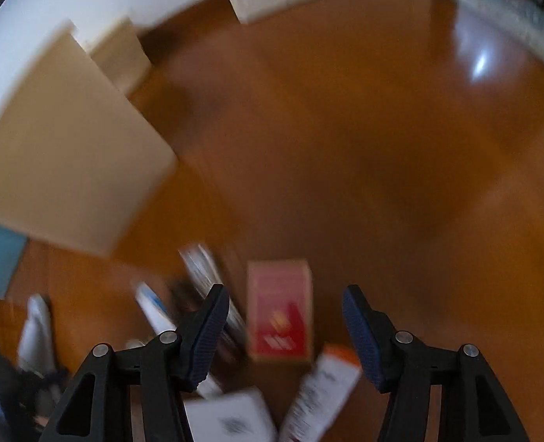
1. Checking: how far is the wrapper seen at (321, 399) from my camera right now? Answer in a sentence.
The wrapper seen at (321, 399) is at a depth of 17.6 cm.
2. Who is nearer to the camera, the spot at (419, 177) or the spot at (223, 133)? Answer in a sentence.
Between the spot at (419, 177) and the spot at (223, 133), the one more in the foreground is the spot at (419, 177).
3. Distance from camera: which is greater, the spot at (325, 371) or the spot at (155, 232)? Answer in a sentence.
Measured from the camera, the farther of the spot at (325, 371) and the spot at (155, 232) is the spot at (155, 232).
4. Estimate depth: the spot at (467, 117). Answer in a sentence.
Measured from the camera, the spot at (467, 117) is 24.3 cm away.
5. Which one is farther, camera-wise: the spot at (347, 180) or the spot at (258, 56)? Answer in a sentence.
As for the spot at (347, 180) and the spot at (258, 56), the farther away is the spot at (258, 56).
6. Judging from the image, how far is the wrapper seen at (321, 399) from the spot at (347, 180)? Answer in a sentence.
Going straight from the wrapper seen at (321, 399) to the spot at (347, 180) covers 23.0 cm.
